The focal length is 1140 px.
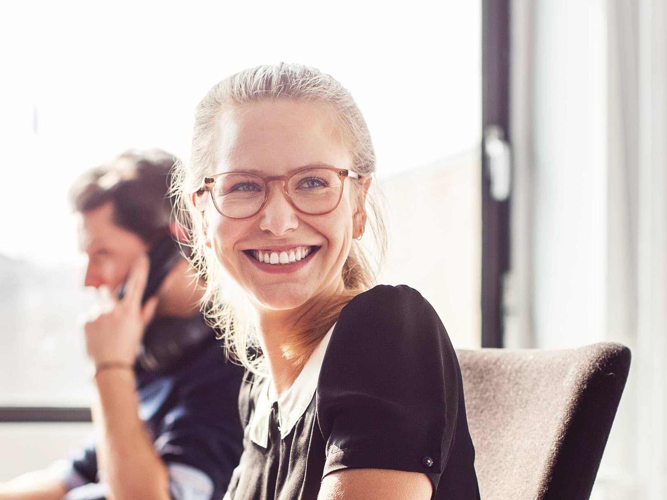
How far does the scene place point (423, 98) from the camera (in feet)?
9.07

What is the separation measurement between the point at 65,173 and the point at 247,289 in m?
1.41

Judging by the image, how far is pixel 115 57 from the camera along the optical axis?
2.62 m

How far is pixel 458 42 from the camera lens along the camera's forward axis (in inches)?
111

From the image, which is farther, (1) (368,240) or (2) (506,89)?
(2) (506,89)

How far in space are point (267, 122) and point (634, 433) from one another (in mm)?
1388

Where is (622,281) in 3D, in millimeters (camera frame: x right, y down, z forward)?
(594, 64, 2361)

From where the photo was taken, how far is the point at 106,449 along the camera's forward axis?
1.86m

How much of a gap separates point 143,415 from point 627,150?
114 cm

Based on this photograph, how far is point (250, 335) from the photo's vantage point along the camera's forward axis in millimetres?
1380

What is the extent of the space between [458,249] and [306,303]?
1.60 m

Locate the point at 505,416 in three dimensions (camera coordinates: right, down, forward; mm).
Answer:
(178, 172, 1180)

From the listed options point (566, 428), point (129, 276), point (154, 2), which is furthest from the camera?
point (154, 2)

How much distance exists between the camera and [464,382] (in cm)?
128

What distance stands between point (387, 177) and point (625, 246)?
572mm

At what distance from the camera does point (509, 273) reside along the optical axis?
109 inches

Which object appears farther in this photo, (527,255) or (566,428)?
(527,255)

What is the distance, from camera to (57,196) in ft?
8.43

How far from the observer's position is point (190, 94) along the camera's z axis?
262cm

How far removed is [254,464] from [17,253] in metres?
1.50

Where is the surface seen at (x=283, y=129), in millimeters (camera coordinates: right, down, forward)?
(-53, -128, 1216)

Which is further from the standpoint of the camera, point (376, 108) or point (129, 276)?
point (376, 108)

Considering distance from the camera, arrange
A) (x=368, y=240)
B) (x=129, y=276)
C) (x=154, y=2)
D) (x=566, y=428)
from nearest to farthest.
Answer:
(x=566, y=428) → (x=368, y=240) → (x=129, y=276) → (x=154, y=2)
